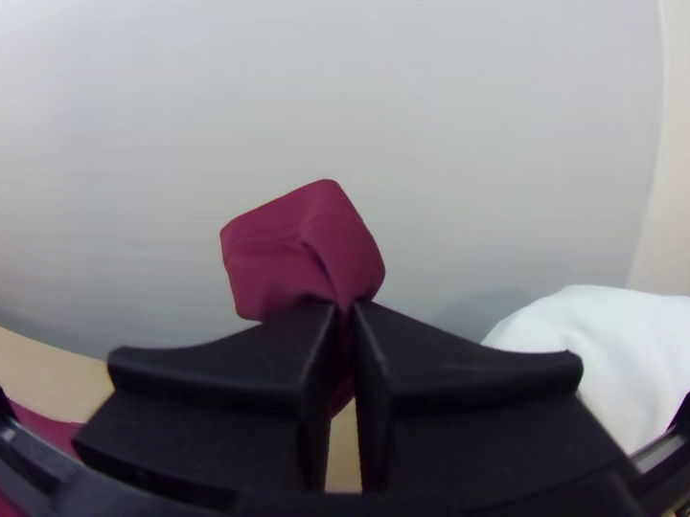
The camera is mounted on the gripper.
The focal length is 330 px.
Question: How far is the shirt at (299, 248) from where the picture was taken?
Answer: about 11 centimetres

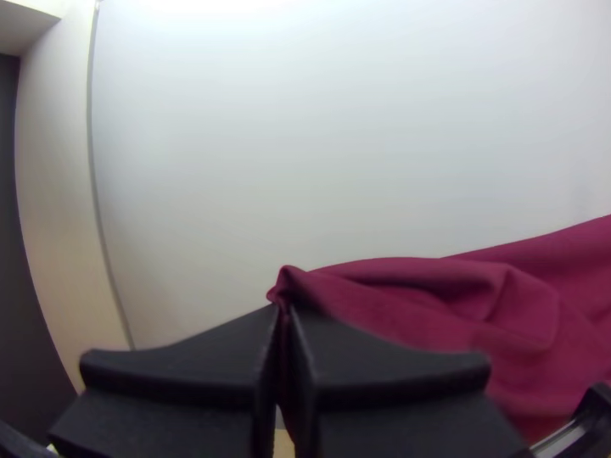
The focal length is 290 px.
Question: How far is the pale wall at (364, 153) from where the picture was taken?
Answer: about 53 centimetres

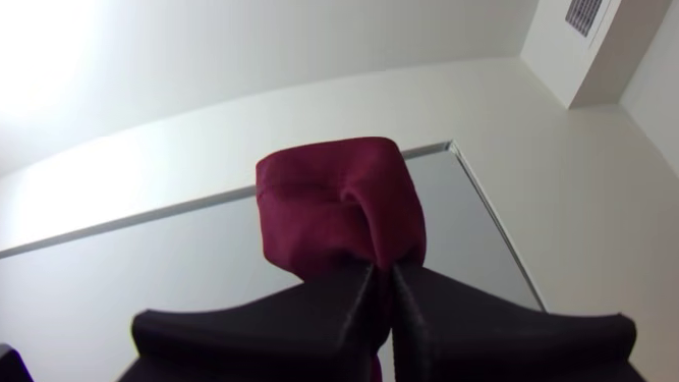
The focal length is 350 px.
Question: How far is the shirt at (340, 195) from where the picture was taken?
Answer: about 12 centimetres

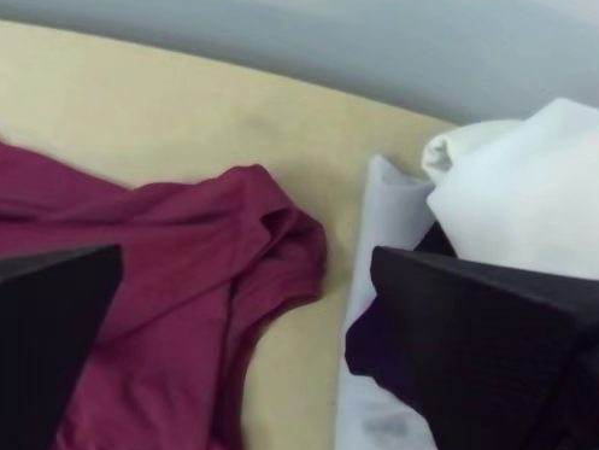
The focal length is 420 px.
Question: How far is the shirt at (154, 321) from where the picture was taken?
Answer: about 22 centimetres

